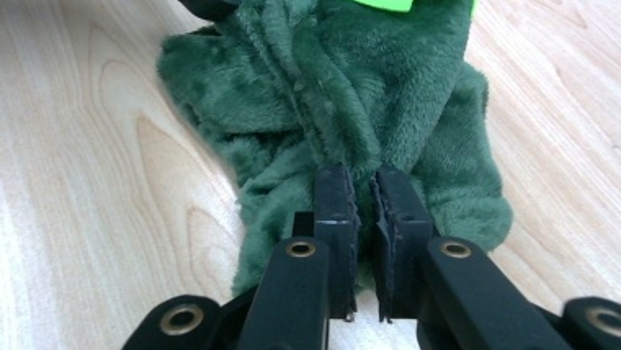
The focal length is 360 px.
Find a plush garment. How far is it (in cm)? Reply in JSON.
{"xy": [322, 80], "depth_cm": 10.6}
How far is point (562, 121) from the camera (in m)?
0.202
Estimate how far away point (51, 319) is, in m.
0.133
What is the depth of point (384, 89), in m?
0.112
